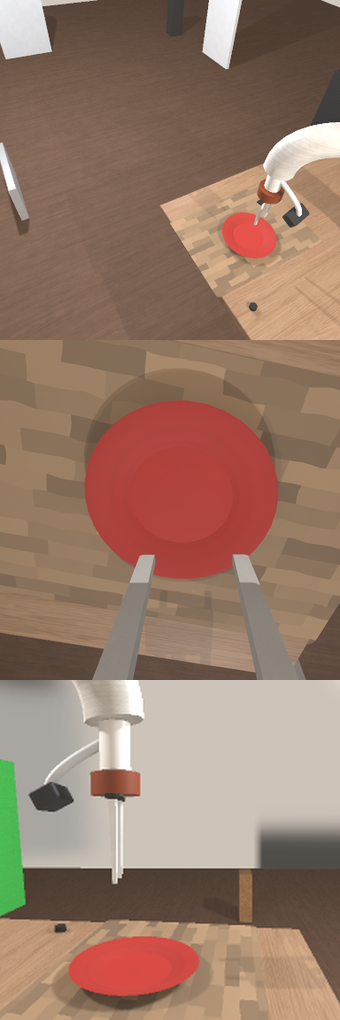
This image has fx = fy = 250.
camera range to the spot at pixel (141, 504) = 0.247m
straight-line distance the plate seen at (181, 488) to the spot at pixel (141, 504) = 0.042m
the spot at pixel (82, 532) camera distance = 0.273m
